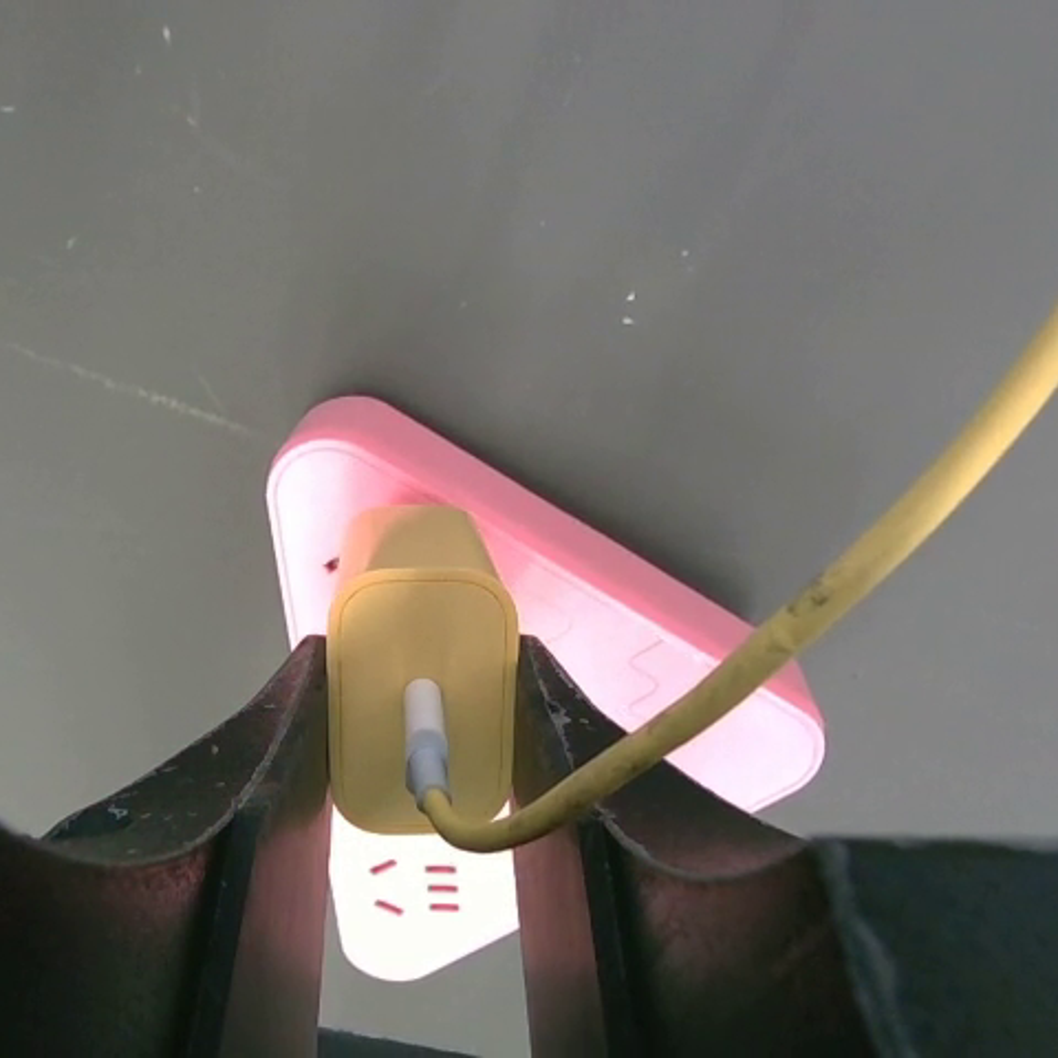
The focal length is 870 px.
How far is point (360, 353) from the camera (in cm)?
19.3
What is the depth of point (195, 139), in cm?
17.3
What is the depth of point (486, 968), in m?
0.273
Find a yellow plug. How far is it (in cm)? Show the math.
Position in the image: (422, 607)
Edge pixels: (329, 670), (514, 670)
Size in pixels = 514 - 329 = 185 px
Actual size ~ 2.6 cm
Depth = focal length * actual size / size in pixels = 870 * 2.6 / 185 = 12.2 cm
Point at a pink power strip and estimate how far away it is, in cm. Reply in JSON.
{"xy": [638, 638], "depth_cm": 18.0}
